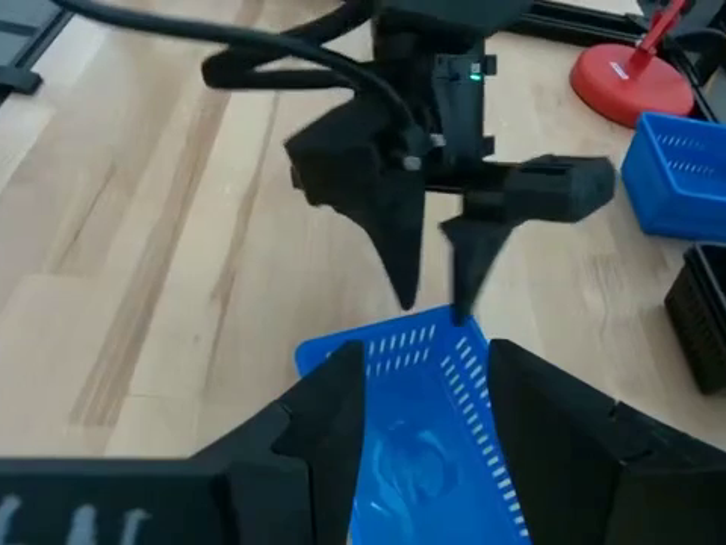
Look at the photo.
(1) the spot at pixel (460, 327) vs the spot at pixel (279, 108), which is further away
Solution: the spot at pixel (279, 108)
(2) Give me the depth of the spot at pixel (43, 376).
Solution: about 0.304 meters
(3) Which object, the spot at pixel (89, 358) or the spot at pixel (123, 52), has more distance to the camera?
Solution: the spot at pixel (123, 52)
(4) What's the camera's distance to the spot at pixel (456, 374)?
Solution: about 0.322 meters
